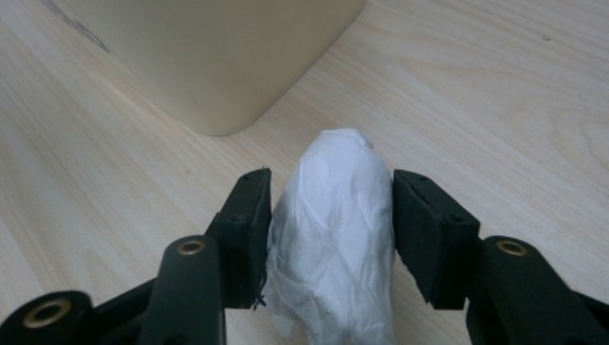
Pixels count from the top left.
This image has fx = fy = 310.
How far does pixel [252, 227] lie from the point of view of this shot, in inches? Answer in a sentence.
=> From where the picture was taken, pixel [252, 227] is about 2.9 in away.
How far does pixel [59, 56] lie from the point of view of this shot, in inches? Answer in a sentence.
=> From where the picture was taken, pixel [59, 56] is about 7.9 in away.
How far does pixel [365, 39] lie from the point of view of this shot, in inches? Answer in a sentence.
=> From where the picture was taken, pixel [365, 39] is about 7.0 in away.
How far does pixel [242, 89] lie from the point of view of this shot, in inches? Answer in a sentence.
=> From where the picture was taken, pixel [242, 89] is about 5.5 in away.
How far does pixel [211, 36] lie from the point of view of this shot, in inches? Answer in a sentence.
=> From where the picture was taken, pixel [211, 36] is about 4.4 in away.
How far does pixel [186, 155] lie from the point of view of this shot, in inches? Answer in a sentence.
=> From where the picture was taken, pixel [186, 155] is about 6.2 in away.
